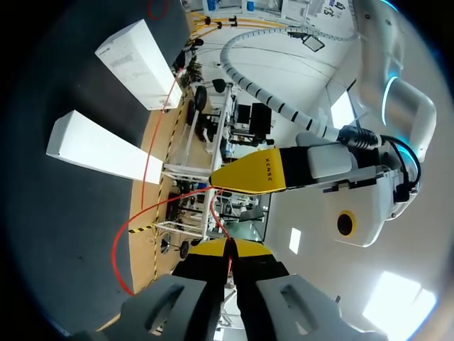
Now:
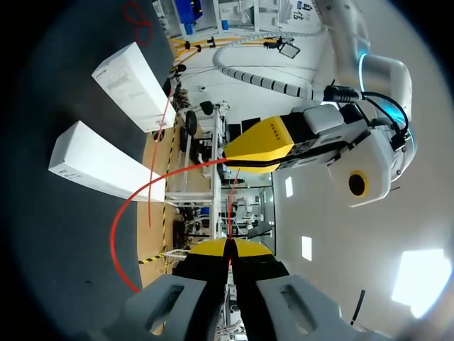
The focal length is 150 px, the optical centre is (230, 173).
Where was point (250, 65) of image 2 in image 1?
[270, 49]
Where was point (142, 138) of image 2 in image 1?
[145, 116]
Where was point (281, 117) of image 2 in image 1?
[280, 151]
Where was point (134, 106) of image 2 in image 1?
[138, 84]
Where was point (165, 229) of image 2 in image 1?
[160, 201]
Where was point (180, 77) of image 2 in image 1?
[196, 51]
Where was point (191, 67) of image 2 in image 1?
[209, 42]
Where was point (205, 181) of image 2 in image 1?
[206, 157]
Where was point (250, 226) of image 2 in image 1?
[244, 209]
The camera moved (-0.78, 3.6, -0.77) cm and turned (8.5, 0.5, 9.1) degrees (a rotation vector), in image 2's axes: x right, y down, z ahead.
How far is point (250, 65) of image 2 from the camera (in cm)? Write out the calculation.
In image 1: (270, 49)
Lens distortion: too large to triangulate
Depth by eye ≈ 206.7 cm
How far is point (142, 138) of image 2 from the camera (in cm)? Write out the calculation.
In image 1: (145, 116)
Lens distortion: too large to triangulate
Depth by eye ≈ 41.0 cm
